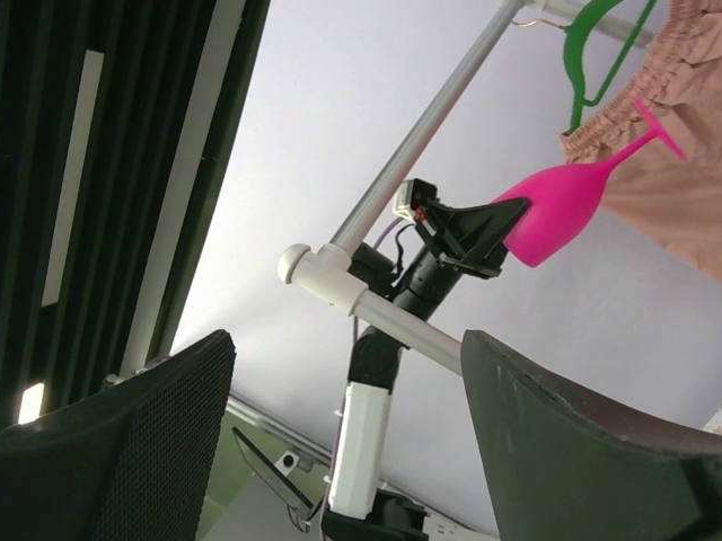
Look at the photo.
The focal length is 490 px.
closest between point [358, 407] and point [521, 514] - point [521, 514]
point [54, 499] camera depth - 0.06 m
larger camera distance point [357, 481] or point [133, 303] - point [133, 303]
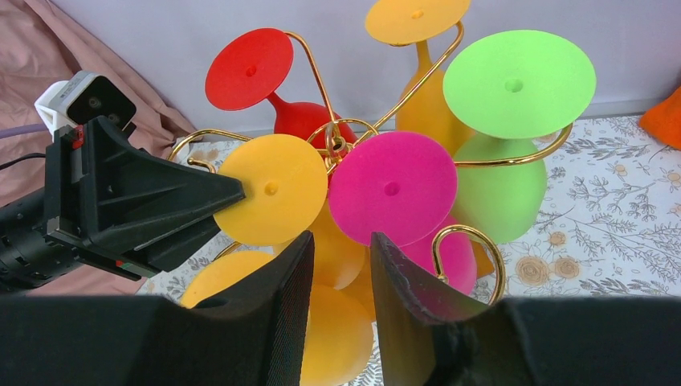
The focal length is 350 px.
closest between point [320, 30] and point [50, 194] - point [50, 194]
point [266, 32] camera depth - 0.26 m
larger camera distance point [634, 34] or point [344, 111] - point [344, 111]
